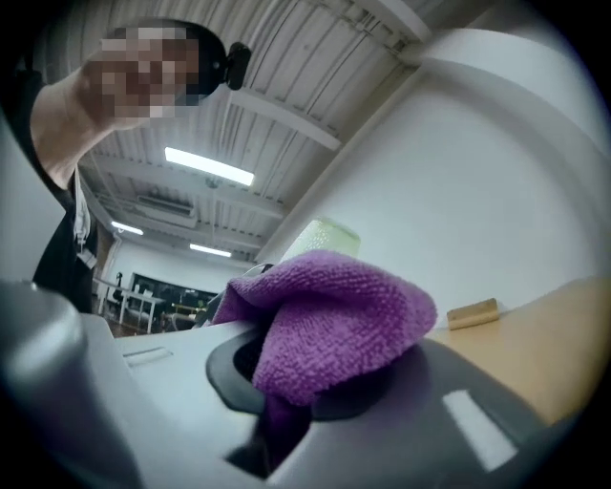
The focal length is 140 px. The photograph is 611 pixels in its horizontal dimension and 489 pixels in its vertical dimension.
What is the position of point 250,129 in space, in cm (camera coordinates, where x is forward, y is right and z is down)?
(153.4, -69.2, -141.3)

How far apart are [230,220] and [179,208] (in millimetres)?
1222

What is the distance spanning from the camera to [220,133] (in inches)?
59.73

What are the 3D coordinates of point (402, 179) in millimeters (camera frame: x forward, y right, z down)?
(917, 727, -452)

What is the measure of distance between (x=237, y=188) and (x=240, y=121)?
4.001ft

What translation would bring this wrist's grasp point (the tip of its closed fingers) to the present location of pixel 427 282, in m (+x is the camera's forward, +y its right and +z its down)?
(0.579, 0.725, 0.196)

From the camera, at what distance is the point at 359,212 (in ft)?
4.200

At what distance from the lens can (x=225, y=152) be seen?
178.6cm

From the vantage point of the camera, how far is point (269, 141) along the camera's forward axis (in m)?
1.715

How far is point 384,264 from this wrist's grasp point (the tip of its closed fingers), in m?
1.065

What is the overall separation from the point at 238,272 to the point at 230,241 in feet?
4.070

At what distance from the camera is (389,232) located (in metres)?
0.978

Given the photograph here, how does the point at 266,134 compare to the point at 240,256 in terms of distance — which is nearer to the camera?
the point at 266,134

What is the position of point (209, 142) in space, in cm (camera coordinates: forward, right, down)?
(161.2, -134.7, -137.4)

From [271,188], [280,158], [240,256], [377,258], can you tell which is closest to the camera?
[377,258]

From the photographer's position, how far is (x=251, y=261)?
4.685 metres

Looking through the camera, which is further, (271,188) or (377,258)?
(271,188)

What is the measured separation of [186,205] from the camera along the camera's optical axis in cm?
275.4

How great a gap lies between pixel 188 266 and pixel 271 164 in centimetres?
392.8

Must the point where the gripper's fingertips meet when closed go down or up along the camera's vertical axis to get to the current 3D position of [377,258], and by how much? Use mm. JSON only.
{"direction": "down", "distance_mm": 90}

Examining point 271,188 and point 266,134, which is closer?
point 266,134

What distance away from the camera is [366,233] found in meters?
1.183

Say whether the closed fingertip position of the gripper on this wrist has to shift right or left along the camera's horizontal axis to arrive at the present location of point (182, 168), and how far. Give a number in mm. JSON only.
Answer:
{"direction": "left", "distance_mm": 2102}

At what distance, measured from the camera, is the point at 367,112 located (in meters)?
1.158

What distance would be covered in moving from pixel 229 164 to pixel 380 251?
1751 millimetres

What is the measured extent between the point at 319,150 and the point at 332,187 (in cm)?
63.9

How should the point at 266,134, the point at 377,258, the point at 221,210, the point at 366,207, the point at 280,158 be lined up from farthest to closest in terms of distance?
the point at 221,210 > the point at 280,158 > the point at 266,134 > the point at 366,207 > the point at 377,258
